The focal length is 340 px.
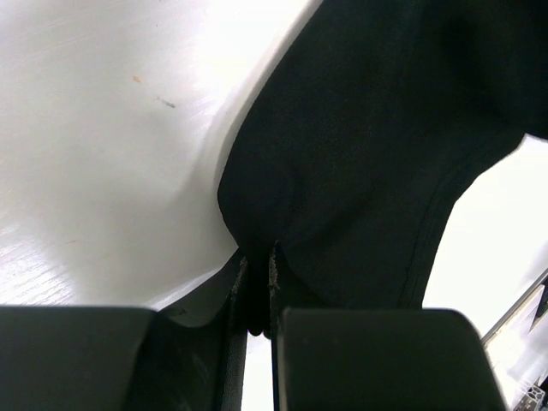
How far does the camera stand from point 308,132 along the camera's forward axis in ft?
0.452

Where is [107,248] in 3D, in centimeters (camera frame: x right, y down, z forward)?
(-5.8, 1.4, 11.6)

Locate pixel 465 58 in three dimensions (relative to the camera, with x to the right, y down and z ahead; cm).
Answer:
(9.4, -7.4, 16.3)

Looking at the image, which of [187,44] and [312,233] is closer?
[187,44]

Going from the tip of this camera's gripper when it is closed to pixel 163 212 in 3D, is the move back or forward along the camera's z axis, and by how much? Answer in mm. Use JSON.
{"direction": "back", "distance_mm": 27}

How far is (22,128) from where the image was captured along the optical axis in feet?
0.298

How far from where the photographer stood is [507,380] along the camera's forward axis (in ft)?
1.926

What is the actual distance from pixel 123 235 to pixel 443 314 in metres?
0.109

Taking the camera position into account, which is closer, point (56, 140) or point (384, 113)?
point (56, 140)

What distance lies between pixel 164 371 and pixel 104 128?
0.084 metres

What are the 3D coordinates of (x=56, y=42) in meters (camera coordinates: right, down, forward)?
(-0.057, -0.044, 0.088)

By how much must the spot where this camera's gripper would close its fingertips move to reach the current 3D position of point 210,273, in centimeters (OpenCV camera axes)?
(-2.1, 1.1, -0.5)

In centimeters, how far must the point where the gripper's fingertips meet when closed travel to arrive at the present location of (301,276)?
3.1

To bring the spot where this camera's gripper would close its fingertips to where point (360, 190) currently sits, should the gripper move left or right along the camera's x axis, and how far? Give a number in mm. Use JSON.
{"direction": "right", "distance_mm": 48}

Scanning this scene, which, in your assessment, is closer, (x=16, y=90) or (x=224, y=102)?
(x=16, y=90)

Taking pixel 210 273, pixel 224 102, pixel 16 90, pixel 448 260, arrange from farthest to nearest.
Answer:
1. pixel 448 260
2. pixel 210 273
3. pixel 224 102
4. pixel 16 90

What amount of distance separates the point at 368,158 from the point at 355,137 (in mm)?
14

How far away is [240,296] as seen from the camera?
92 millimetres

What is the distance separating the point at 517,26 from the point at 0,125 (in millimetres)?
210

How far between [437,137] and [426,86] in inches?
1.15

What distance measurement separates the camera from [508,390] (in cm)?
62.7

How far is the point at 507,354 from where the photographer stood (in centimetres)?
51.5

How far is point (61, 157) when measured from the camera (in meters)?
0.098

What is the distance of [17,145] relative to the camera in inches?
3.60

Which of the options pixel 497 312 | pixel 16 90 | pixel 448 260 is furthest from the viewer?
pixel 497 312

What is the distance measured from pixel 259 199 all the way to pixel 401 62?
0.087 m

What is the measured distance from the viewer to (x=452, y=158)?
0.616 ft
